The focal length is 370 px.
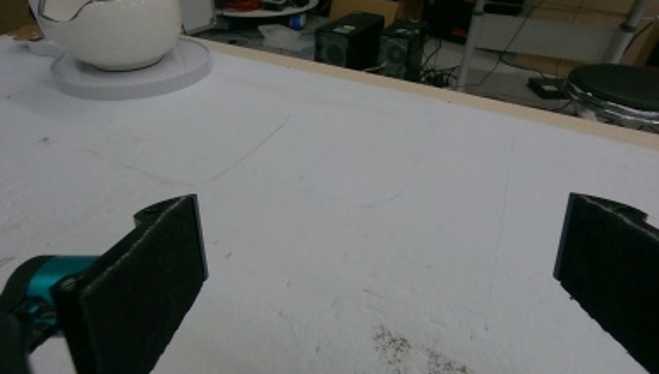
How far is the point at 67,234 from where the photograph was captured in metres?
0.237

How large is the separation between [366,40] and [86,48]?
57.85 inches

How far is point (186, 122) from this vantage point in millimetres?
352

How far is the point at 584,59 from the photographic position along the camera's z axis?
5.279 feet

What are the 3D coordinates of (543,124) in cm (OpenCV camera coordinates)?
(21.4, -6.3, 36.7)

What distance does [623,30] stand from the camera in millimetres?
1454

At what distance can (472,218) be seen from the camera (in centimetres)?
25.4

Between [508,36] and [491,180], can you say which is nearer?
[491,180]

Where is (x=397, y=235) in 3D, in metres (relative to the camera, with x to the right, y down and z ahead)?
(0.044, 0.032, 0.240)

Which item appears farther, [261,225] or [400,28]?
[400,28]

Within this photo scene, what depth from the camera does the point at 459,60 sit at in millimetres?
2419

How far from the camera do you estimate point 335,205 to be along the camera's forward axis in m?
0.264

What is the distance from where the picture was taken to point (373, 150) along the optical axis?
32.1cm

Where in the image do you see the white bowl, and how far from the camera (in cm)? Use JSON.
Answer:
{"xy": [108, 26], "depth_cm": 35.8}

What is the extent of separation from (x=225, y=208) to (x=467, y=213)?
16.8cm

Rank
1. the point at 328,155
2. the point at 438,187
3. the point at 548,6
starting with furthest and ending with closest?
the point at 548,6
the point at 328,155
the point at 438,187

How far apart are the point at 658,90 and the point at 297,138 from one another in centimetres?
107.5

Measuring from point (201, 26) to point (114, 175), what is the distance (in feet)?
8.225
